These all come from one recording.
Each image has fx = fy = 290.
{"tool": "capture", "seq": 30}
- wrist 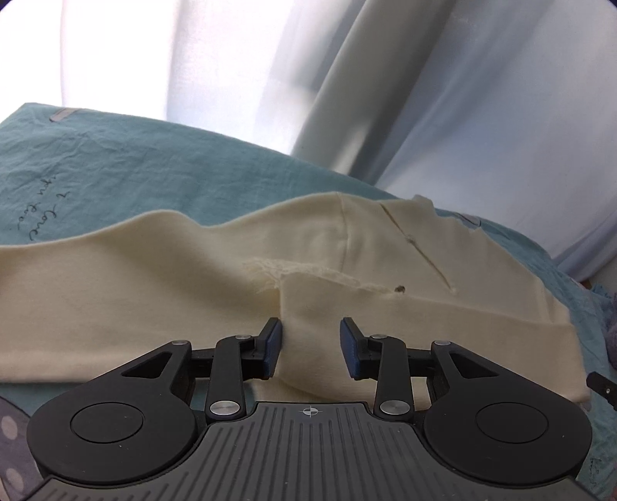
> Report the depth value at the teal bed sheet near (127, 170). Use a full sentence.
Seen from the camera, the teal bed sheet near (127, 170) lies at a depth of 0.228 m.
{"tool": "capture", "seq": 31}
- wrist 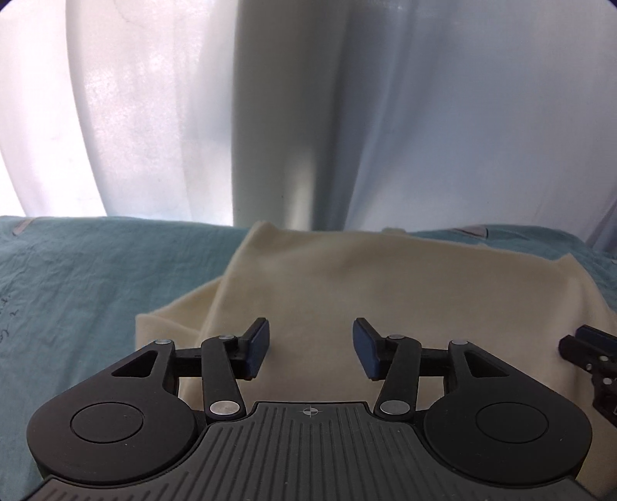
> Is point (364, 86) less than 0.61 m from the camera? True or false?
True
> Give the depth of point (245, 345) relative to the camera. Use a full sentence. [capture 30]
From the lens, point (245, 345) is about 0.101 m away.
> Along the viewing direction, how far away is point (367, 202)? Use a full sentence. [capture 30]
Along the camera's viewing axis, point (367, 202) is 0.291 m out.
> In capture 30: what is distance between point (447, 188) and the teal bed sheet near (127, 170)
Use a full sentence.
The direct distance between point (447, 188) and the teal bed sheet near (127, 170) works out to 0.461 m.
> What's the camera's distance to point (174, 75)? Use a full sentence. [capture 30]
Measured from the camera, point (174, 75) is 0.275 m away.
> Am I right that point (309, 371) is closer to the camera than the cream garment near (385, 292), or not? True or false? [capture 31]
True
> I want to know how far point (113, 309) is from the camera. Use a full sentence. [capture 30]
Judging by eye, point (113, 309) is 0.147 m from the camera.
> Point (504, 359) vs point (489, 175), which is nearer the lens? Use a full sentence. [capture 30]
For point (504, 359) versus point (489, 175), closer to the camera is point (504, 359).
